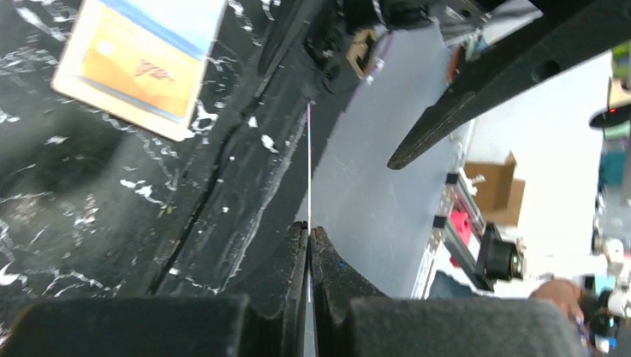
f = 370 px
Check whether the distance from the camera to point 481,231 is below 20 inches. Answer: No.
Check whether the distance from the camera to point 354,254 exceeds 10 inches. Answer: Yes.
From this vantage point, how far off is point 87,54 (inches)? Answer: Depth: 10.5 inches.
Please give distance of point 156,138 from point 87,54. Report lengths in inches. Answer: roughly 3.1 inches
